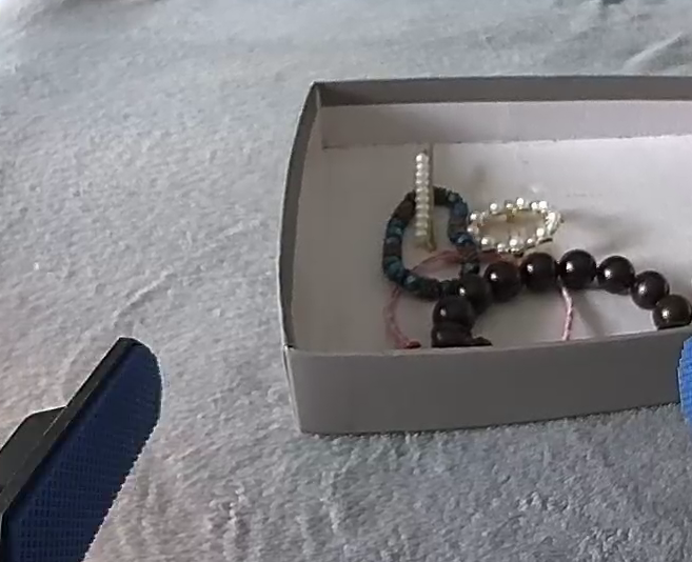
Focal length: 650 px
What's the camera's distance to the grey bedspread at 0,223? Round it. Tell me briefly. The depth at the grey bedspread at 0,223 is 27 centimeters.
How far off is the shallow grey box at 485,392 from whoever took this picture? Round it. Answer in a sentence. The camera sees the shallow grey box at 485,392 at a depth of 18 centimeters.
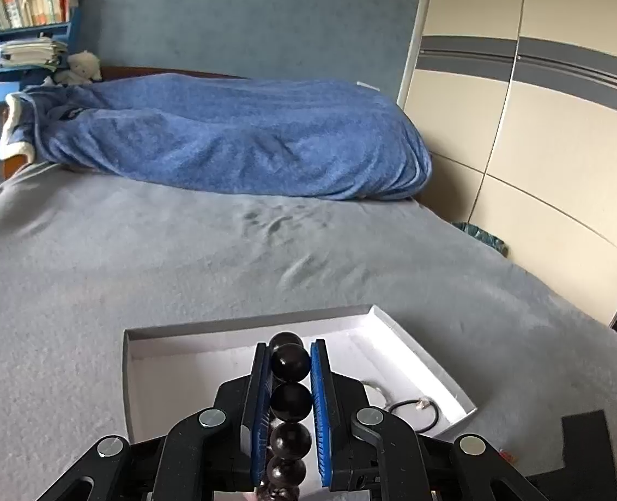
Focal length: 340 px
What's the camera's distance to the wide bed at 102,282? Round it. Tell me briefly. The depth at the wide bed at 102,282 is 38 centimeters.
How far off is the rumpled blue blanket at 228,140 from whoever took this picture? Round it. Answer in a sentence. The camera sees the rumpled blue blanket at 228,140 at a depth of 91 centimeters.
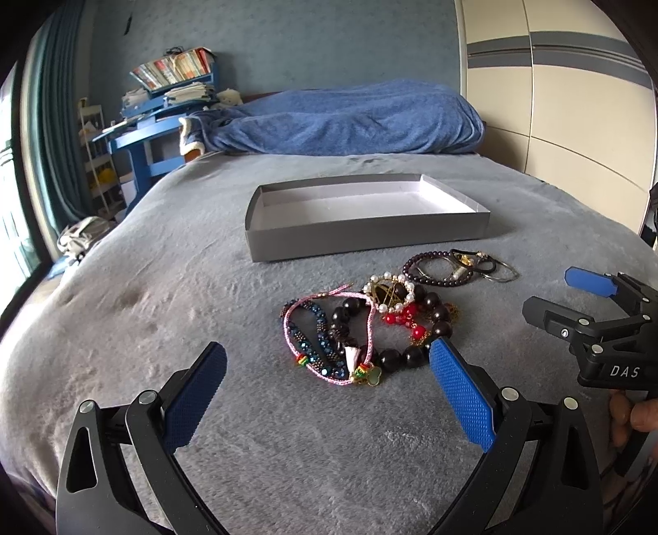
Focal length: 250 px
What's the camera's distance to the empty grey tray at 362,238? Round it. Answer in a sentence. The depth at the empty grey tray at 362,238 is 26 centimeters.
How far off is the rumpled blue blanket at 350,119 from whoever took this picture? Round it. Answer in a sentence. The camera sees the rumpled blue blanket at 350,119 at a depth of 94 centimeters.
